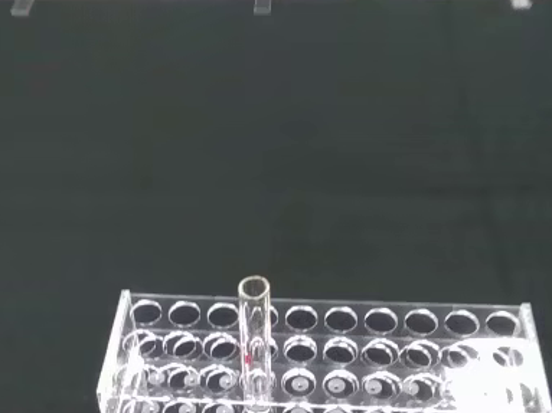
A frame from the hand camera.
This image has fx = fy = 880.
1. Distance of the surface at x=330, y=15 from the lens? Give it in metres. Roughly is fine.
0.94 metres from the camera.
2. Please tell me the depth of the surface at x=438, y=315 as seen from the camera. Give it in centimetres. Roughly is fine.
Roughly 56 centimetres from the viewpoint.
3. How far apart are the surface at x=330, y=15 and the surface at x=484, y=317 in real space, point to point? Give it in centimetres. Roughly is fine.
I'd say 48 centimetres.
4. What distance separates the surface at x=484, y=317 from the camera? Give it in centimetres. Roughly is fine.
Maybe 56 centimetres.
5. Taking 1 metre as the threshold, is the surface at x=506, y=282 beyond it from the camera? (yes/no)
No.
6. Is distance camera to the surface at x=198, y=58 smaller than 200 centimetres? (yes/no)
Yes.
